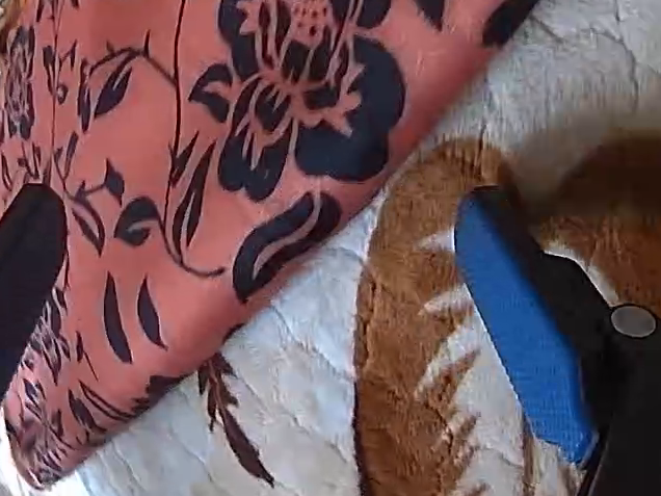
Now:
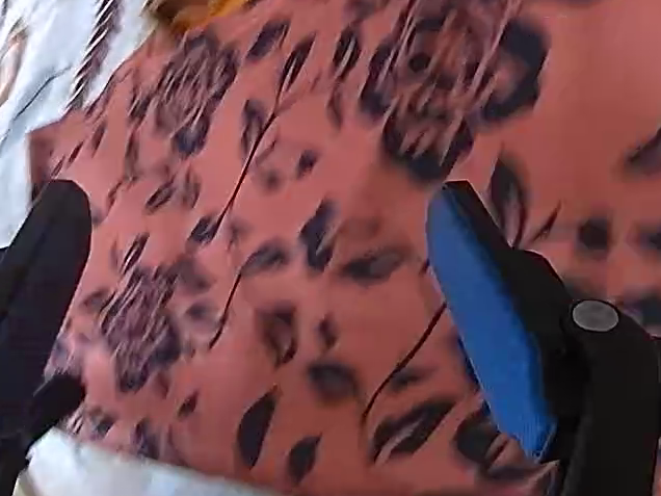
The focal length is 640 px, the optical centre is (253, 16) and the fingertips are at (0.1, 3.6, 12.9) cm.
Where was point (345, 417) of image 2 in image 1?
[154, 243]
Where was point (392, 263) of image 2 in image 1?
[126, 67]
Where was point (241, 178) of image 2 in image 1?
[54, 112]
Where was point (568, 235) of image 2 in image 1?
out of view
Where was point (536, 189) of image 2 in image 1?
out of view
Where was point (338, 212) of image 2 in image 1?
[87, 64]
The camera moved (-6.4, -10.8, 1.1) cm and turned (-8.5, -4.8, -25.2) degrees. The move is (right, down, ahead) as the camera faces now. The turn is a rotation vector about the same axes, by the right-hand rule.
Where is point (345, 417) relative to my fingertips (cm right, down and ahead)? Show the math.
Match in image 1: (154, 243)
Lens distortion: too large to triangulate
Estimated depth ≈ 17.9 cm
Right of the camera ≈ 3.0 cm
Down from the camera ≈ 13.2 cm
From the fingertips = (right, down, depth) − fingertips = (3.0, 13.2, 17.9) − (0.1, 3.6, 12.9) = (2.9, 9.6, 5.0) cm
Between the fingers? no
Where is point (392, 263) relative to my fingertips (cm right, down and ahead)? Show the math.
Match in image 1: (126, 67)
Lens distortion: large, but it has little effect on this depth
Without the rotation = (126, 67) rotated by (8.5, 4.8, 25.2) degrees = (190, -72)
Parallax in y = -72 − 263 = -335 px
Pixels from centre = -72 − 16 = -88 px
Depth = (focal length × move down − pixels from centre × move ahead) ÷ parallax = (640 × (-10.8) − (-88) × 1.1) ÷ (-335) = (-6912 − (-96.8)) ÷ (-335) = -6815.2 ÷ (-335) = 20.3 cm
Right of the camera ≈ 4.7 cm
Down from the camera ≈ 8.4 cm
From the fingertips = (right, down, depth) − fingertips = (4.7, 8.4, 20.3) − (0.1, 3.6, 12.9) = (4.6, 4.8, 7.4) cm
Between the fingers? no
